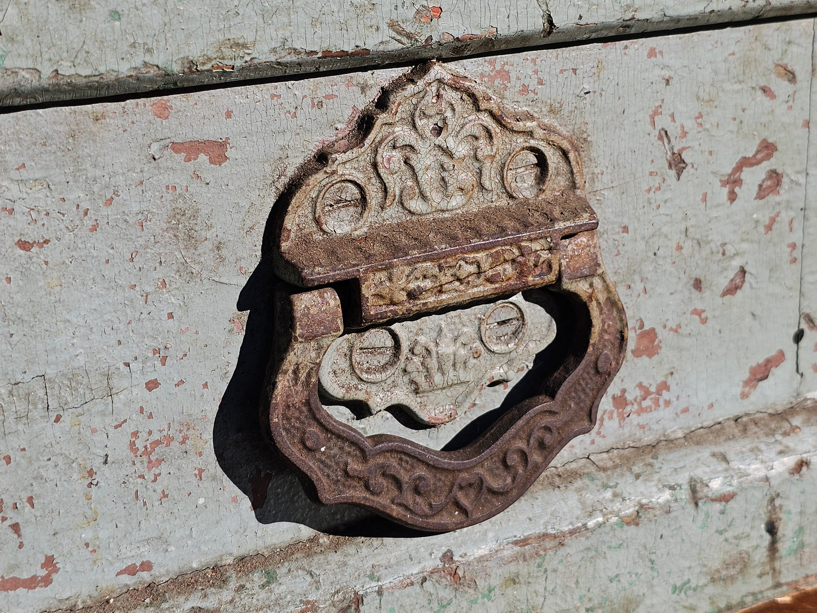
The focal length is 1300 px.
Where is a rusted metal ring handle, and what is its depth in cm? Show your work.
Position in the image: (416, 465)
Endpoints: (276, 445), (607, 387)
Span in the image = √((607 − 276)² + (445 − 387)²) = 336 px
Actual span ≈ 9.7 cm
Depth = focal length × actual span / span in the image = 1300 × 9.7 / 336 = 37.5 cm
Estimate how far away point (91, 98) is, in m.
0.322
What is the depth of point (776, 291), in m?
0.436
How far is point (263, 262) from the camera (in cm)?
35.4
